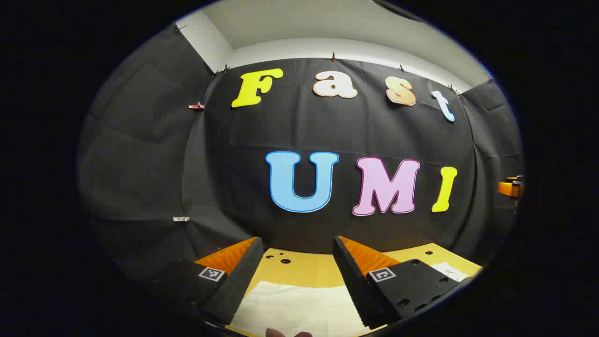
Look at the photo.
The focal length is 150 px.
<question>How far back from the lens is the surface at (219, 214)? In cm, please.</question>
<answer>79.6</answer>
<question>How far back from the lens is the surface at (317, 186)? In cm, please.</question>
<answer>74.6</answer>
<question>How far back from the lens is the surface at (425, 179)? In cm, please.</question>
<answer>65.5</answer>
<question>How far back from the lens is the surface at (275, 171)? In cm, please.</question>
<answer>76.5</answer>
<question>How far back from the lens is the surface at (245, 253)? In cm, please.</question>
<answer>10.9</answer>
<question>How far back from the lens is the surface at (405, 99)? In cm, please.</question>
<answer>69.4</answer>
